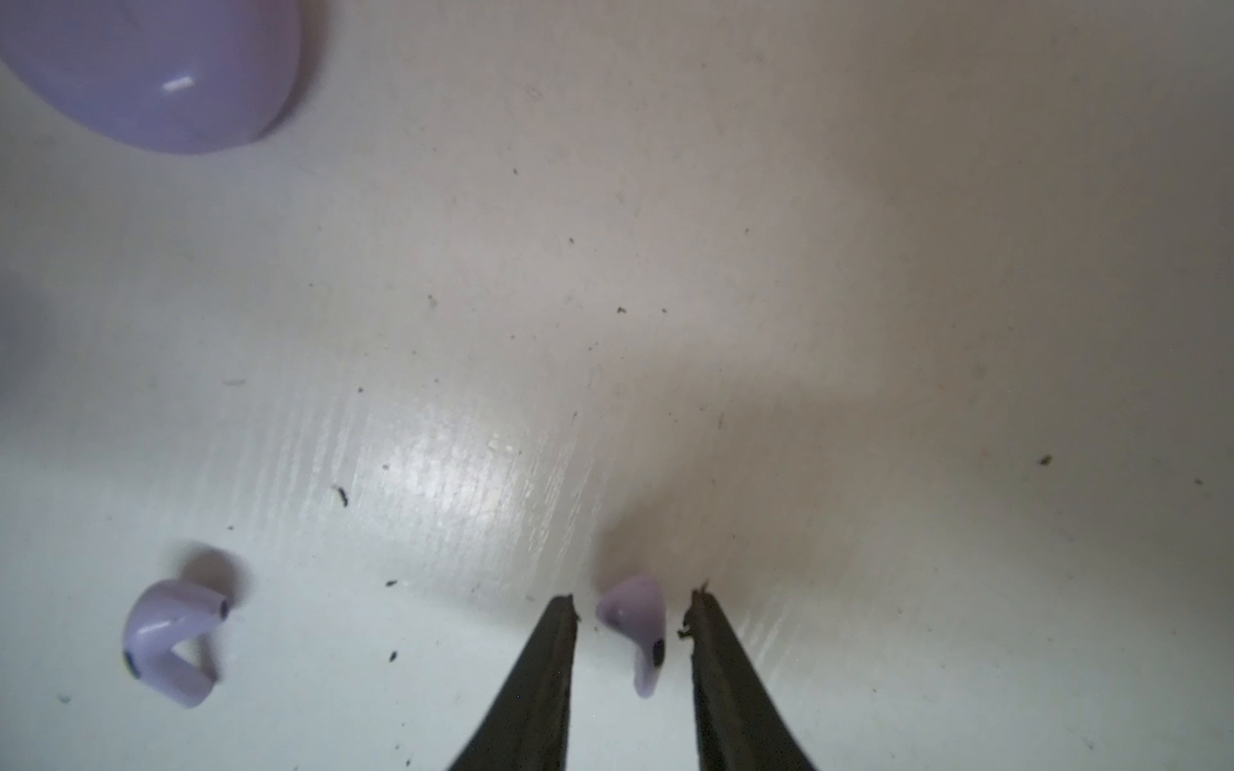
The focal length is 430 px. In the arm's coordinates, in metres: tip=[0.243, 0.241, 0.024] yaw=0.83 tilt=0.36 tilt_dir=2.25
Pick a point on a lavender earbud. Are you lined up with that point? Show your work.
Lavender earbud: pixel (638, 633)
Spot straight below the gripper: (625, 596)
Error right in the image ≈ 0.003 m
Error up in the image ≈ -0.007 m
Image right, in the arm's axes = (cos(yaw), sin(yaw)) = (cos(0.83), sin(0.83)) = (0.675, 0.738)
Image up, in the arm's axes = (-sin(yaw), cos(yaw)) = (-0.738, 0.675)
Move = error right × image right + error up × image up = 0.003 × (0.675, 0.738) + (-0.007) × (-0.738, 0.675) = (0.007, -0.003) m
Goal = tip + move = (0.243, 0.241) + (0.007, -0.003) = (0.250, 0.238) m
Length of the move = √(0.007² + (-0.003)²) = 0.008 m
Lined up (within 0.02 m)? 0.008 < 0.02, so yes
